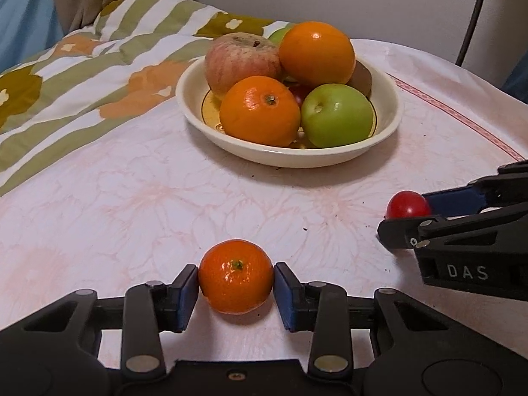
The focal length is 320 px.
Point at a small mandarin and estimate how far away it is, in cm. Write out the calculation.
Location: (236, 276)
Endpoints: (235, 238), (235, 314)
Size in the image = 314 - 238 = 76 px
True size ≈ 3.5 cm
Depth = focal length · true size / size in the image = 320 · 3.5 / 76 = 14.7 cm
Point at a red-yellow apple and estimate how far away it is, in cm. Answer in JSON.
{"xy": [238, 62], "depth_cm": 23.3}
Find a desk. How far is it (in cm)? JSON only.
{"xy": [140, 211], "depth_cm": 21.9}
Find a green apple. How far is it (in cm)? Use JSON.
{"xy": [336, 114], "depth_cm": 20.8}
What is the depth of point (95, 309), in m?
0.090
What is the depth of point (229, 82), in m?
0.243
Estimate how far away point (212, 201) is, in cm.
22.1
